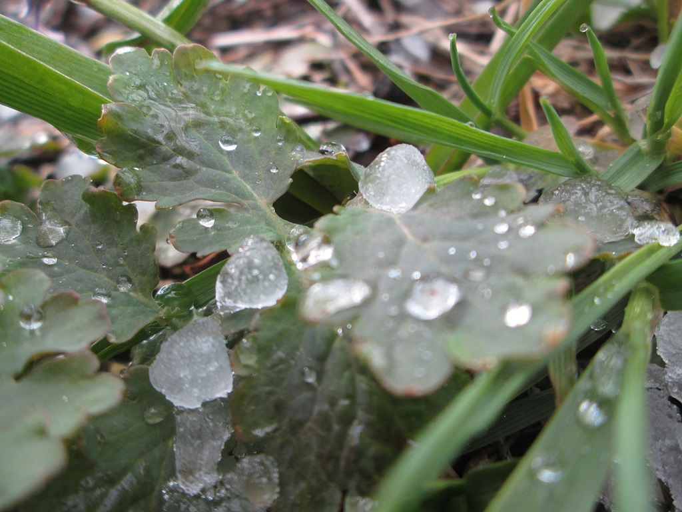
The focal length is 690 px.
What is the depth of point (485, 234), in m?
0.051
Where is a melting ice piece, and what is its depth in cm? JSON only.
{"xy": [200, 445], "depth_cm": 5.8}
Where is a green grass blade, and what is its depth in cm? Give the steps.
Pixel: (409, 123)
Edges: (207, 65), (575, 169)
Size in the image = √((575 - 207)² + (169 - 65)²) = 382 px
Physical size ≈ 3.6 cm
Distance from the camera = focal length × physical size / size in the image = 690 × 3.6 / 382 = 6.5 cm
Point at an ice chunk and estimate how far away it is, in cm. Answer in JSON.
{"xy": [593, 207], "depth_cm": 6.4}
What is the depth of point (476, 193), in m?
0.054
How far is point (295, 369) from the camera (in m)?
0.054
